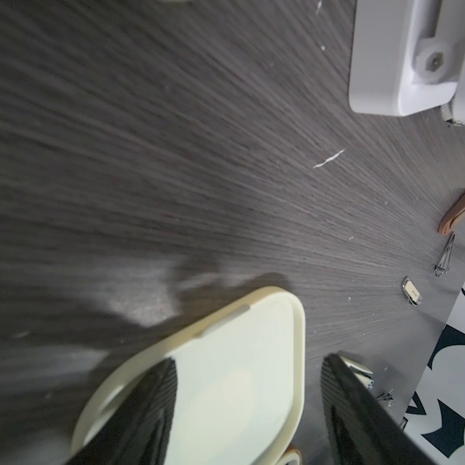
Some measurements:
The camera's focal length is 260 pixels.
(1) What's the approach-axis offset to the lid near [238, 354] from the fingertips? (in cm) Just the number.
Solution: 1.8
